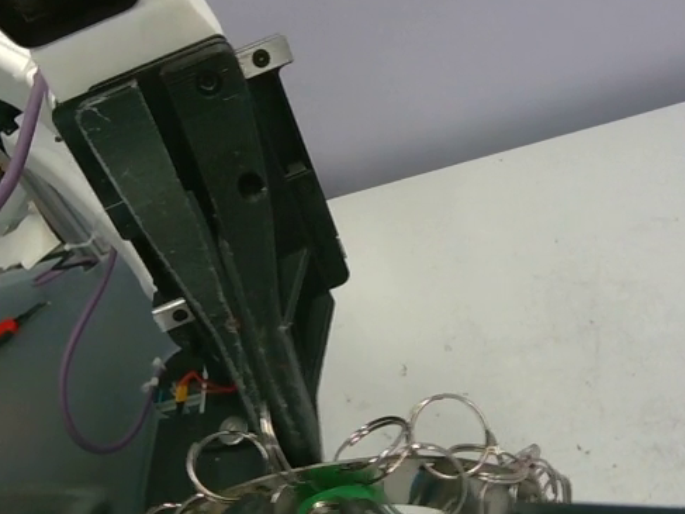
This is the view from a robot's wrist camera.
(1) How much farther into the scene does the point at (x=429, y=11) lie than the point at (x=229, y=351)?
Solution: 48.9cm
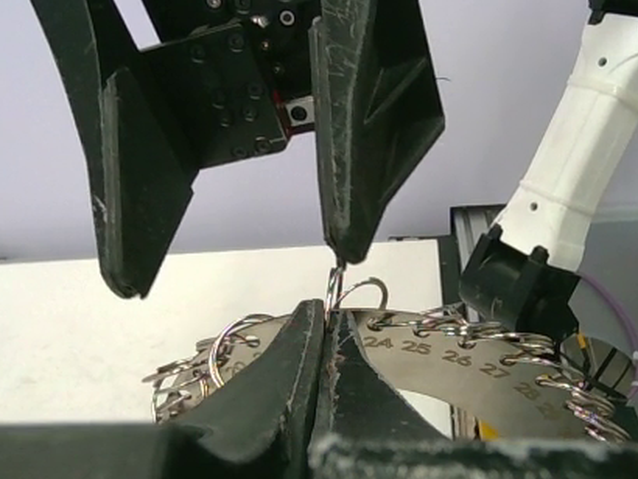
(2) How much farther into the scene does the point at (x=282, y=165) lie than the point at (x=111, y=341)?
Solution: 11.2cm
